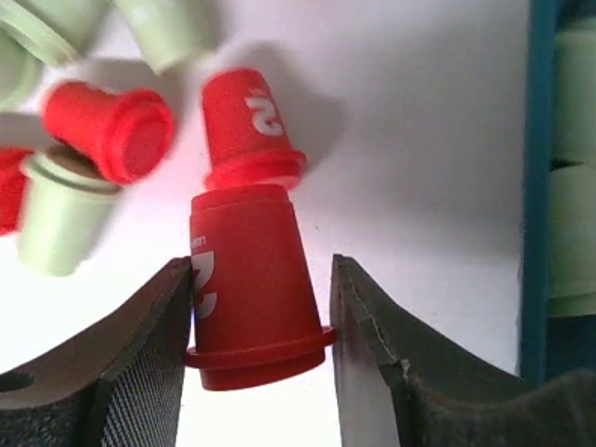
- If you stretched a string from the spot at pixel (83, 217) straight to the spot at pixel (516, 101), how long would it be?
- 158 millimeters
- If you stretched a string from the spot at pixel (264, 351) straight to the spot at pixel (89, 60), how long would it be?
- 167 millimeters
- If you stretched a string from the spot at pixel (110, 24) straight to the spot at pixel (429, 334), how long would it be?
- 196 millimeters
